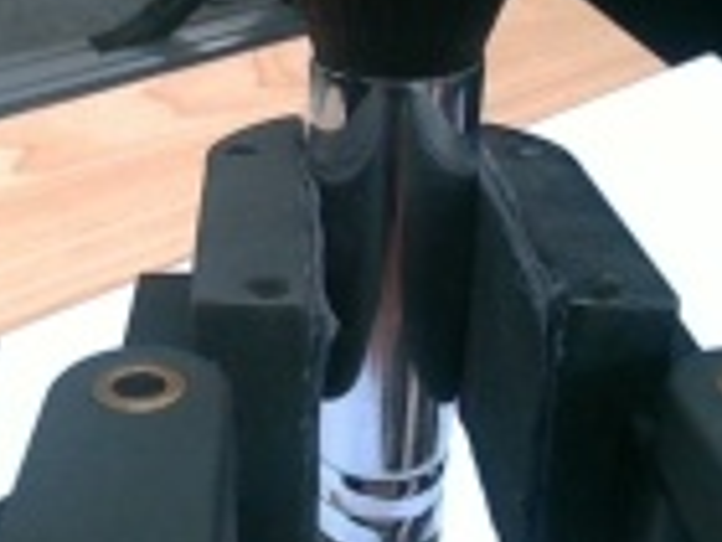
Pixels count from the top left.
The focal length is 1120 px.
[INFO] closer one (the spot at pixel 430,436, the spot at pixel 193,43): spot at pixel 430,436
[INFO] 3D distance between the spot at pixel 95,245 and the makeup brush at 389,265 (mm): 303
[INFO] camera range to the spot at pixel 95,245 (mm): 381
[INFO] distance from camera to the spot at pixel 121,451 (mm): 67
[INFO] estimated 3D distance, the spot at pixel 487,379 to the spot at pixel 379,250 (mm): 14
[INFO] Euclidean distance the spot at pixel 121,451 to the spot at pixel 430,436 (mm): 40
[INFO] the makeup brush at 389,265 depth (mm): 94
